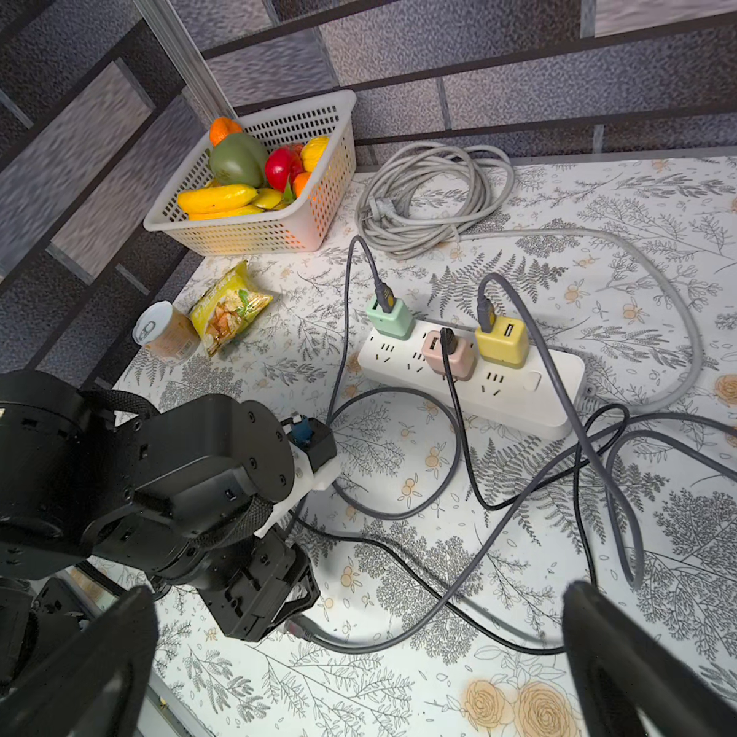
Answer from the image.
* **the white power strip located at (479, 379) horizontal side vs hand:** right
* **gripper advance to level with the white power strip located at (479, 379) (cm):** 29.9
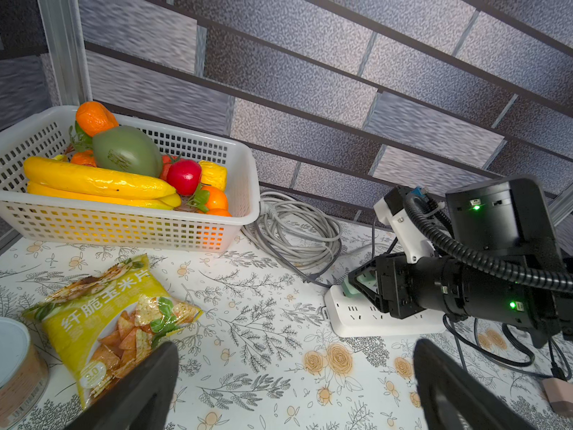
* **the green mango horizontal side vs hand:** left
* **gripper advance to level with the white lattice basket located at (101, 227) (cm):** 22.2
